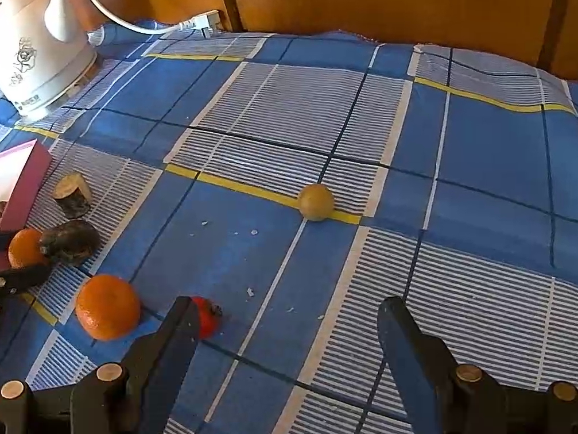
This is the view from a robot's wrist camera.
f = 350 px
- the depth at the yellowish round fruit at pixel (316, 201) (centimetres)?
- 22.2 centimetres
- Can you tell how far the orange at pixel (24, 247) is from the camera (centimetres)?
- 21.7 centimetres
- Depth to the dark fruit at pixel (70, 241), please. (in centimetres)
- 21.6 centimetres
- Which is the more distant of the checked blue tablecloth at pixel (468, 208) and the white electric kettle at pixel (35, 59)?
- the white electric kettle
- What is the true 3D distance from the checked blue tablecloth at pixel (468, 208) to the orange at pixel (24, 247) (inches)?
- 12.9 inches
